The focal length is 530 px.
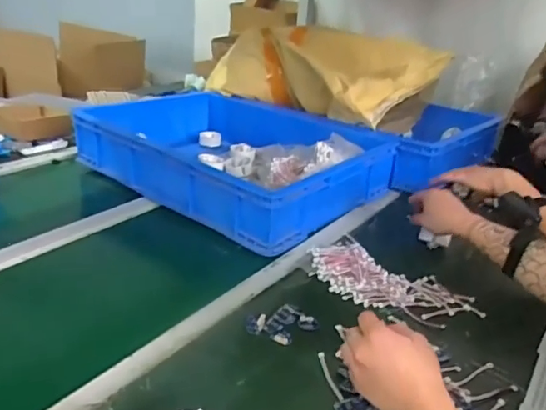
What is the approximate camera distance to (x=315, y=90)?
1.24 m

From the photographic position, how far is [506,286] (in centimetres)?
92.0

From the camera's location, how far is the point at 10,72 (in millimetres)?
2359

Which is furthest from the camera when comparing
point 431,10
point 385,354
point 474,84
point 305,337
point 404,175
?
point 431,10

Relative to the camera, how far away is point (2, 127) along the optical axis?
1295 millimetres

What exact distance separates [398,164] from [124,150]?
56.8 centimetres

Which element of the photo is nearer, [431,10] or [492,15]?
[492,15]

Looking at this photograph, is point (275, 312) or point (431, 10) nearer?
point (275, 312)

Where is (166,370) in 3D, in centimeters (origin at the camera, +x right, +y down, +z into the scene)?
(-12.2, 18.8, 60.8)

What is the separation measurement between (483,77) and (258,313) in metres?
1.26

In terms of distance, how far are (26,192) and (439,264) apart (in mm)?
872

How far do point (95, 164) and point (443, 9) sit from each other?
1.38m

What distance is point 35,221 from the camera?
3.858ft

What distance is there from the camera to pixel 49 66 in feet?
7.44

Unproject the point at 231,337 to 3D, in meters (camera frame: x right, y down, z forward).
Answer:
(-0.052, 0.167, 0.668)

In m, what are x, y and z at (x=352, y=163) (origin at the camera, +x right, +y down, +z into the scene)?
(0.150, -0.078, 0.998)

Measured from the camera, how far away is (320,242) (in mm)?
930

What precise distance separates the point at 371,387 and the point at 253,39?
1.06 m

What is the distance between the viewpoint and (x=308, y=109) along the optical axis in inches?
51.38

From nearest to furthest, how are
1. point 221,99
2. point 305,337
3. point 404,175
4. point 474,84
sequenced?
point 305,337, point 404,175, point 221,99, point 474,84

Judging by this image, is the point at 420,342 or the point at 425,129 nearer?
the point at 420,342

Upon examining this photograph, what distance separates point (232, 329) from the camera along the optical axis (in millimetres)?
679

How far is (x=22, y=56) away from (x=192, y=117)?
4.410 ft
